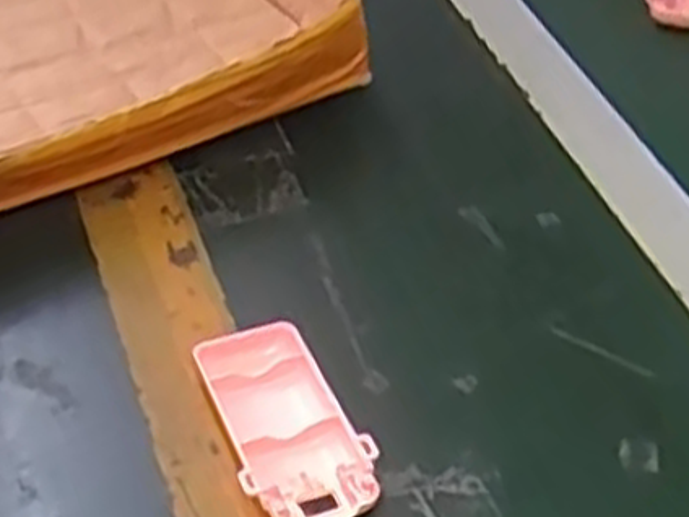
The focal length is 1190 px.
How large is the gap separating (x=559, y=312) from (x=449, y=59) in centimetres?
17.6

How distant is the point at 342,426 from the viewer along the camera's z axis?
1.530 feet

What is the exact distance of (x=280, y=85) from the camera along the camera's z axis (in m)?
0.575

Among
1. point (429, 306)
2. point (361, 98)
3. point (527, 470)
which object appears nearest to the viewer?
point (527, 470)

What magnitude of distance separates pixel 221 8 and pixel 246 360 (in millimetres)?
259

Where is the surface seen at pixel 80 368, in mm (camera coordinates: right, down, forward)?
(-108, 45, 484)

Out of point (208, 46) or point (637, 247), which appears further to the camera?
point (208, 46)

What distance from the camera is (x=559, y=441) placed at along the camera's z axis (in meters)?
0.484

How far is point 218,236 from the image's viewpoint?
0.550 m

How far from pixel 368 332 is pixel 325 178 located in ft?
0.326

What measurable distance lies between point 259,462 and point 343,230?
151mm

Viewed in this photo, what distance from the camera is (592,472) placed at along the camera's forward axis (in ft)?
1.556

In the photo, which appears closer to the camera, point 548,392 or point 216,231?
point 548,392

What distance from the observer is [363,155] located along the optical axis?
0.594 m

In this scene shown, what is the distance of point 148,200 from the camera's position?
0.559 metres

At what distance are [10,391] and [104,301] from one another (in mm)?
60

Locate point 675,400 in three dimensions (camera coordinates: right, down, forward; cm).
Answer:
(13.5, 5.8, 50.2)

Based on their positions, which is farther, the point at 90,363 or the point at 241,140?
the point at 241,140

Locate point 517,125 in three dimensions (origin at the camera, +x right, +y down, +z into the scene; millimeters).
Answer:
(88, -68, 616)

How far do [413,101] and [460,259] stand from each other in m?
0.107

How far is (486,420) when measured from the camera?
48.9 centimetres

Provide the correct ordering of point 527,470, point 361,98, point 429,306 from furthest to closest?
point 361,98, point 429,306, point 527,470

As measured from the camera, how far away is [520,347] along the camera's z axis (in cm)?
51.9
